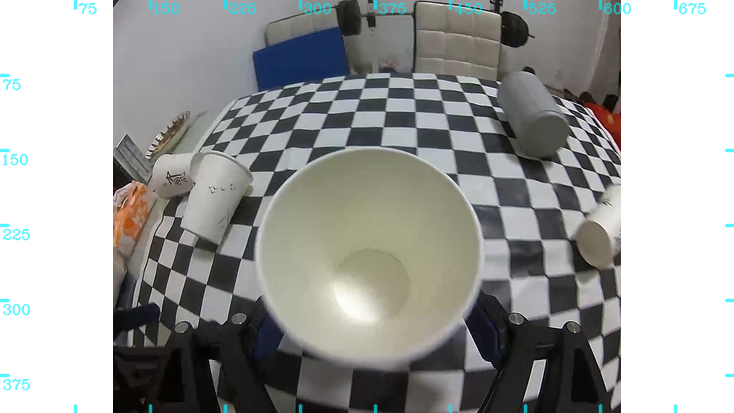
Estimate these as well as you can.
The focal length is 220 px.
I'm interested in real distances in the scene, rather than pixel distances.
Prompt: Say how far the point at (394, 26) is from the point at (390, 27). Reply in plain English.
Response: That's roughly 0.036 m.

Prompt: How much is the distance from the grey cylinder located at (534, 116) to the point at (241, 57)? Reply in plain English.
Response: It comes to 1.130 m.

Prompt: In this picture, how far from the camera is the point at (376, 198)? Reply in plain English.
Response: Roughly 0.111 m from the viewpoint.

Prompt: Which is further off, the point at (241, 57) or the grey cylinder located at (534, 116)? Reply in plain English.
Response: The point at (241, 57) is deeper.

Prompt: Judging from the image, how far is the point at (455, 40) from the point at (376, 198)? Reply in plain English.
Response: approx 1.061 m

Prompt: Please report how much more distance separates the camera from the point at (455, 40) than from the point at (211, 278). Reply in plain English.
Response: Something like 0.547 m.

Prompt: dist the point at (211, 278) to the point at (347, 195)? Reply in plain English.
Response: Just about 0.211 m.

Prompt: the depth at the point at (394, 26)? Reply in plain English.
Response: It's about 1.509 m away.

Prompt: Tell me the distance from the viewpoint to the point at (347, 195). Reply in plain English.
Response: 0.110 m from the camera.

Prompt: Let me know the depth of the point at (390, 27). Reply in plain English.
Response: Somewhere near 1.526 m.

